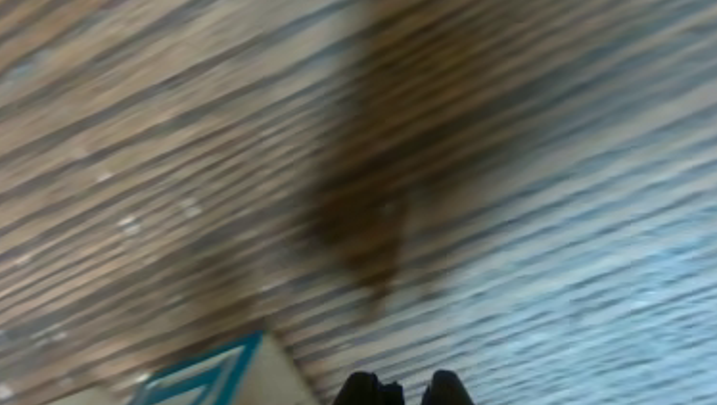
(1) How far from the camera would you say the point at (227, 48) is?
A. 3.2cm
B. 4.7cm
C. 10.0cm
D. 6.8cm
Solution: C.
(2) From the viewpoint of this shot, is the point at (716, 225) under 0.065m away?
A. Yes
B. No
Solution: B.
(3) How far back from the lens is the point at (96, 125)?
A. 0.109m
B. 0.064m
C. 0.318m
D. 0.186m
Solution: A.
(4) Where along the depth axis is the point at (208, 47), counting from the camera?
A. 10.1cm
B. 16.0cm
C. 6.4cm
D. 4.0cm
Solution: A.
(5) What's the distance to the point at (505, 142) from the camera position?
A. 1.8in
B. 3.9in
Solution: B.
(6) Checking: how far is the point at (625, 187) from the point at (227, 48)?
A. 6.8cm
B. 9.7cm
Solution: A.
